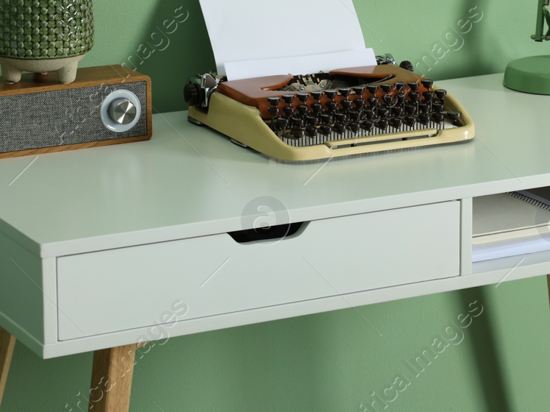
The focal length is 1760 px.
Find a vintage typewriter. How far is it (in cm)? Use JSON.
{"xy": [328, 112], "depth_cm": 205.4}
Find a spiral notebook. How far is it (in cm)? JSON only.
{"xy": [546, 238], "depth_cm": 208.5}
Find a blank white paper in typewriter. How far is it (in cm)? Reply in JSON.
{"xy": [275, 1], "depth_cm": 230.7}
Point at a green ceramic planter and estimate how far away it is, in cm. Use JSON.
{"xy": [39, 19], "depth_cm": 205.5}
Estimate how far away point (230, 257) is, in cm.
186.5
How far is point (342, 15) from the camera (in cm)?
234.9
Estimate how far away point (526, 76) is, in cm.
238.3
